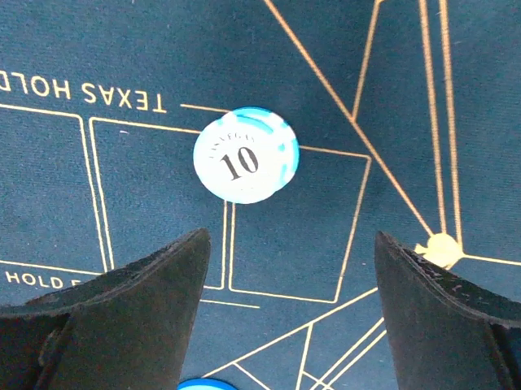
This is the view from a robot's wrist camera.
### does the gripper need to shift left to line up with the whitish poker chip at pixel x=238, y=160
yes

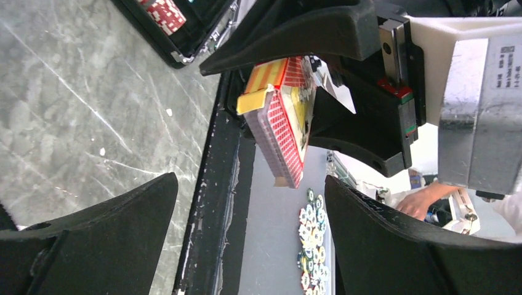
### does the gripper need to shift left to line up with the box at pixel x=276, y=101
no

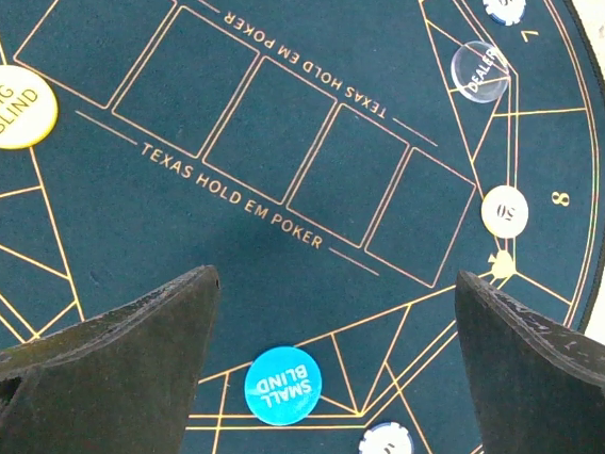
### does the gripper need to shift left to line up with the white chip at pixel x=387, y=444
no

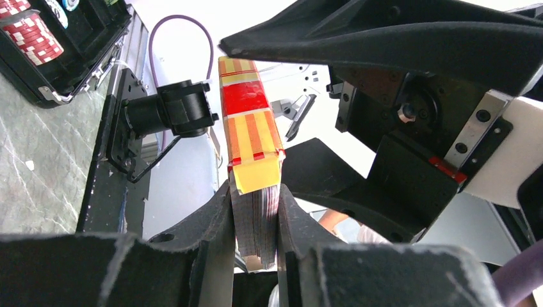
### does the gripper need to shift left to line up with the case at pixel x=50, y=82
yes

